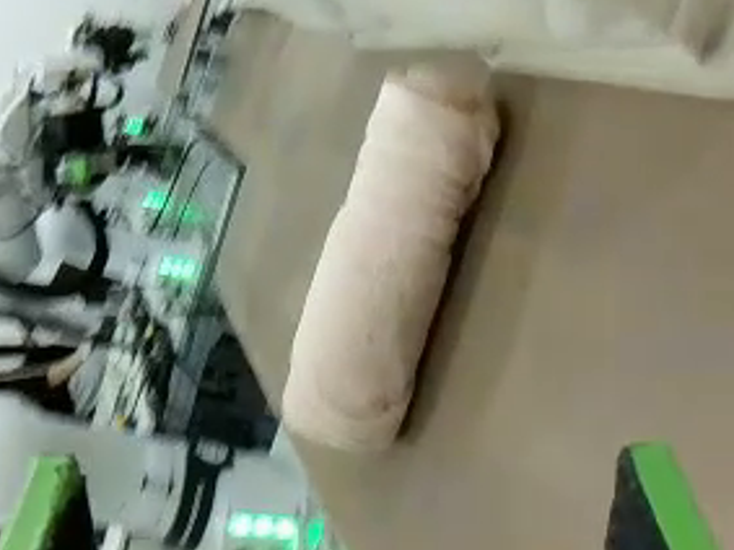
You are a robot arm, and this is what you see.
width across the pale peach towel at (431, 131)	0.068 meters
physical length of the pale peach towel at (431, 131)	0.215 meters
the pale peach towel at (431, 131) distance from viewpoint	0.501 meters
